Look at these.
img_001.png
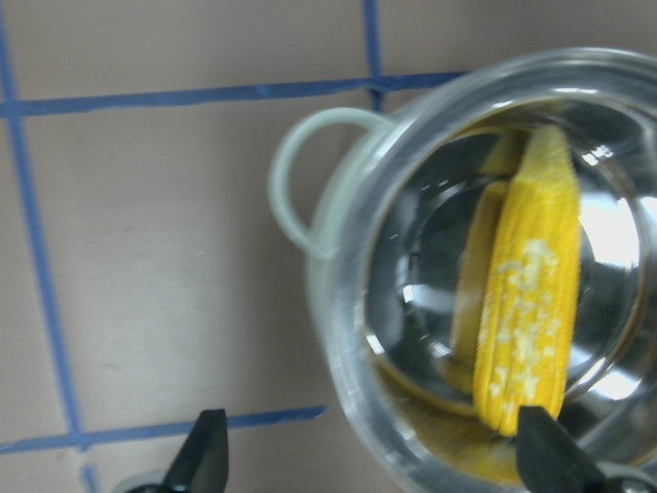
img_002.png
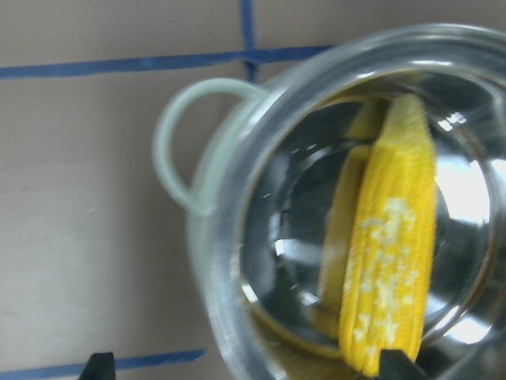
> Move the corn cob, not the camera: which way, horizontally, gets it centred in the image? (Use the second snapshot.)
left
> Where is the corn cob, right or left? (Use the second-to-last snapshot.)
right
